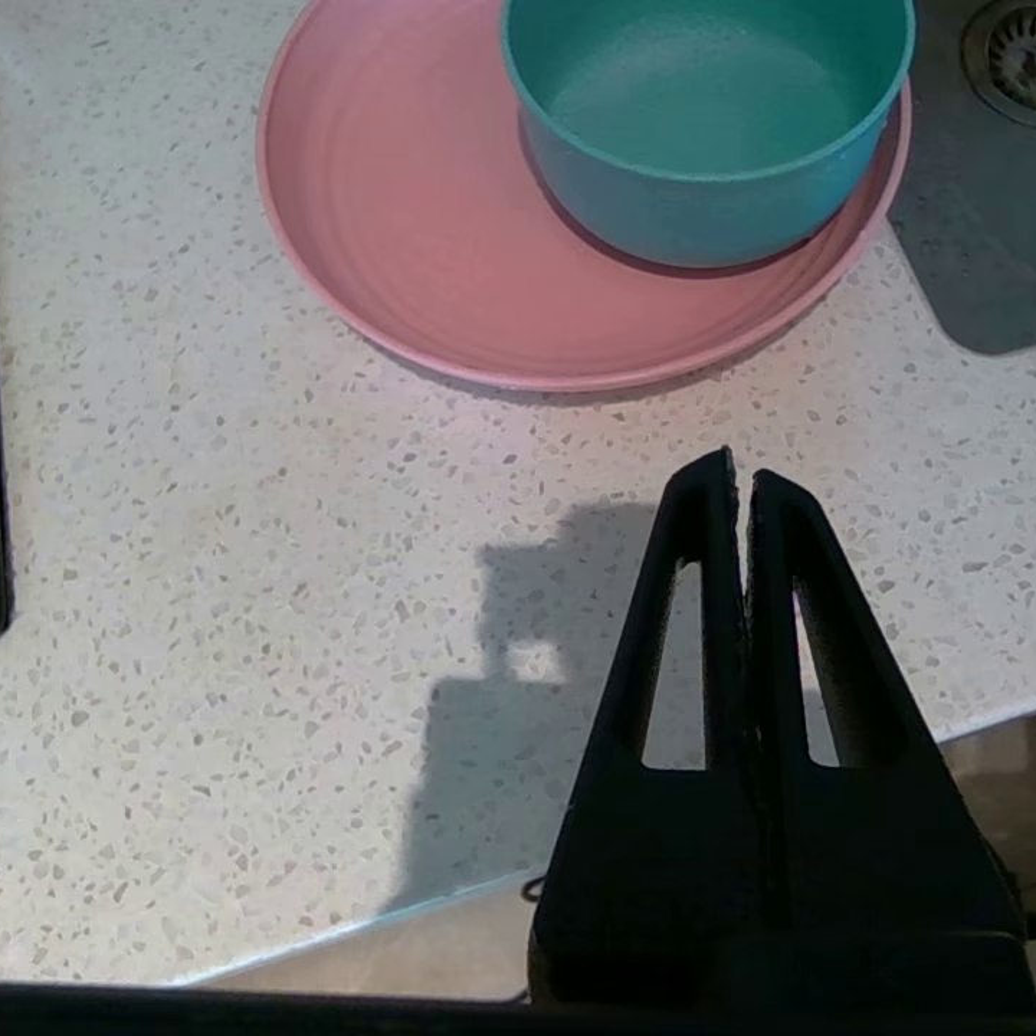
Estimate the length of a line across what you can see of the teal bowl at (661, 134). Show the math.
Real size ≈ 9.3 cm
Opposite edges: (523, 134), (879, 134)
Apparent size = 879 − 523 = 356 px
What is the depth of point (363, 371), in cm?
28.3
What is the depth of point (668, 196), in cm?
24.5
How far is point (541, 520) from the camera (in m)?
0.264
